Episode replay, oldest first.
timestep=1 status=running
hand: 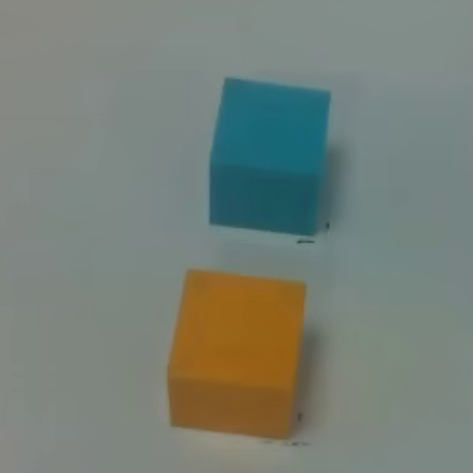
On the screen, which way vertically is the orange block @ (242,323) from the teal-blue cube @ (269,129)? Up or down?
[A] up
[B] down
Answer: [B] down
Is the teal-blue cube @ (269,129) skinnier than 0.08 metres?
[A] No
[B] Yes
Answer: [B] Yes
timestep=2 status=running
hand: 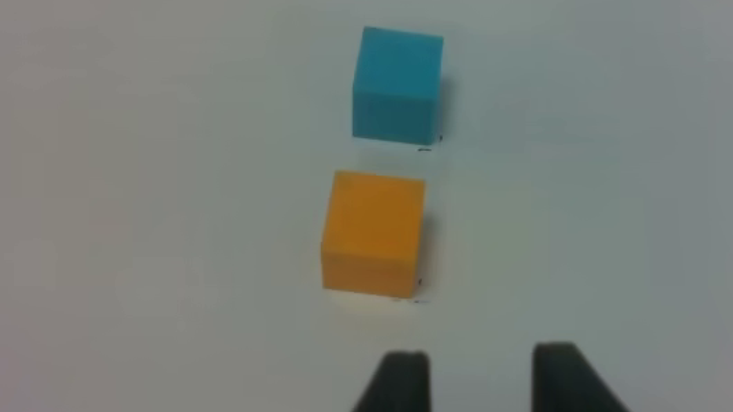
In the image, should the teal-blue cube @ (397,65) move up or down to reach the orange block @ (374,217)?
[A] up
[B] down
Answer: [B] down
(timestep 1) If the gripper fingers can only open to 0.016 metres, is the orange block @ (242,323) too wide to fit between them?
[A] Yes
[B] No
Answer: [A] Yes
